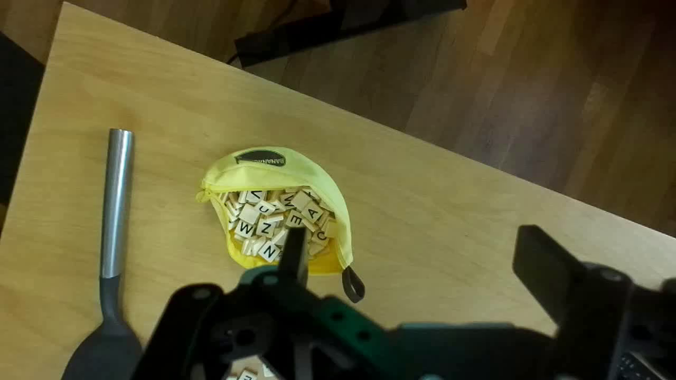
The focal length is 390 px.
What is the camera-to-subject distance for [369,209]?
44.8 cm

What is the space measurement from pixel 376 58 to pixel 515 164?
520 mm

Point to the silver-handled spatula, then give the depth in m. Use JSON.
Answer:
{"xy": [115, 211], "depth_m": 0.403}

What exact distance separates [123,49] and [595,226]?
22.58 inches

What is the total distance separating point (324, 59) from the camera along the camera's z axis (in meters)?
1.073

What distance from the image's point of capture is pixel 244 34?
1.068 m

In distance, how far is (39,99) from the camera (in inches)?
15.91

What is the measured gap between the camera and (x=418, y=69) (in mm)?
1095

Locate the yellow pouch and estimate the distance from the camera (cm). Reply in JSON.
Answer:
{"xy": [306, 172], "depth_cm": 39.2}

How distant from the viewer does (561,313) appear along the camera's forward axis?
0.125 m

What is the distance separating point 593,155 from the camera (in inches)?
46.39

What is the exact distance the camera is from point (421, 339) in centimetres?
9.0

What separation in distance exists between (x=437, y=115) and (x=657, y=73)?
678 mm

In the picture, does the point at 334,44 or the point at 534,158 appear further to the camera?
the point at 534,158

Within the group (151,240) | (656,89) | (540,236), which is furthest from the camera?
(656,89)

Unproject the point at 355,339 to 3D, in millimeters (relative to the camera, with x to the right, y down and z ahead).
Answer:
(3, 32, 84)

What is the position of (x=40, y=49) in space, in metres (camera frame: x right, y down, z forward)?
(-0.860, -0.409, 1.112)

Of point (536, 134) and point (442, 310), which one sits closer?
point (442, 310)

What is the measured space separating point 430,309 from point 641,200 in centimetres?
111.1
